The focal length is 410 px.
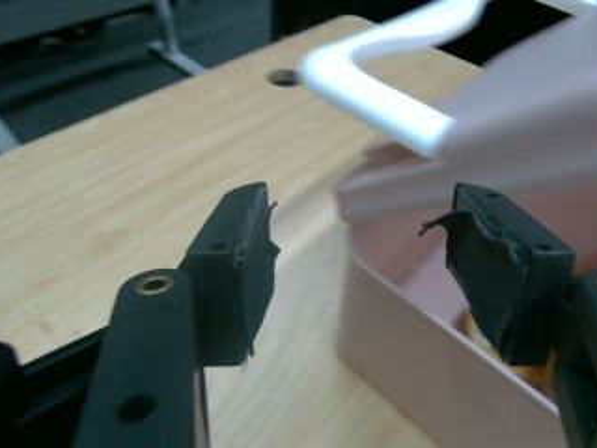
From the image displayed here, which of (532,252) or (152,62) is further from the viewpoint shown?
(152,62)

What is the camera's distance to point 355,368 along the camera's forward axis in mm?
290

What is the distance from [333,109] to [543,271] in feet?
1.553

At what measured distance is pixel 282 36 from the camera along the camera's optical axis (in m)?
1.557

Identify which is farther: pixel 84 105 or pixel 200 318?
pixel 84 105

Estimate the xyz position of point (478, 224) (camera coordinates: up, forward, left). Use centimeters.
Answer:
(0.0, 8.8, -4.0)

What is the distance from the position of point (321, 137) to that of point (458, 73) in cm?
26.8

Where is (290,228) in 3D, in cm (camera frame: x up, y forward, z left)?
(-0.4, 38.5, 0.7)

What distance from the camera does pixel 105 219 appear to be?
1.277ft

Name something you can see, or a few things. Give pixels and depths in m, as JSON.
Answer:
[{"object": "lid", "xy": [588, 103], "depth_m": 0.110}, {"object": "box wall", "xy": [420, 364], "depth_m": 0.217}]

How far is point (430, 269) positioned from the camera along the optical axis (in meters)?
0.346

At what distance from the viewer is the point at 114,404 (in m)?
0.051

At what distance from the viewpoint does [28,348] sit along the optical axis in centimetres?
30.7

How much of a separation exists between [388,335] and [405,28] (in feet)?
0.533

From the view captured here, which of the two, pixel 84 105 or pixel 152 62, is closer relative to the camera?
pixel 84 105

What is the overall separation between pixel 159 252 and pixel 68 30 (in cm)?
201.5

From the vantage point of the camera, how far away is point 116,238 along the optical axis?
375 millimetres

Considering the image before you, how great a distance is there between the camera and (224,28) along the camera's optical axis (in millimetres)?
2123
